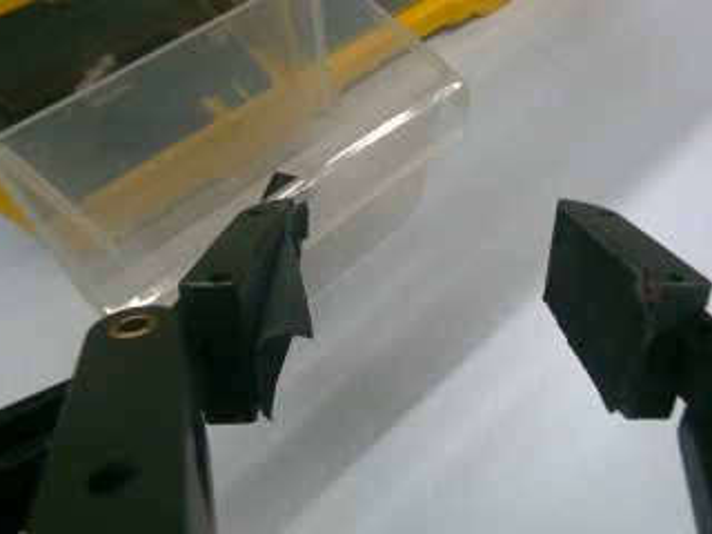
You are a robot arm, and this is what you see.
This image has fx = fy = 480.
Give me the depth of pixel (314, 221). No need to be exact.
14 centimetres.
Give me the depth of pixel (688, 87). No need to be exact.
27 centimetres.
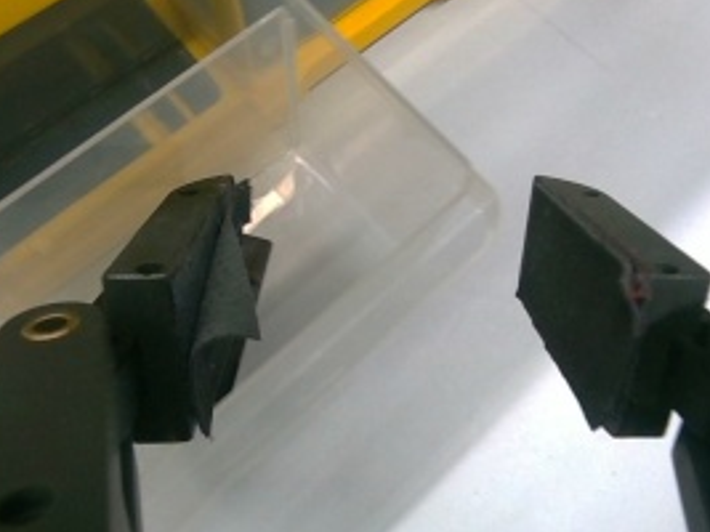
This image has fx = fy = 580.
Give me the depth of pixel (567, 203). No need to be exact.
10 centimetres.
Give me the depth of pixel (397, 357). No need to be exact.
22 centimetres.
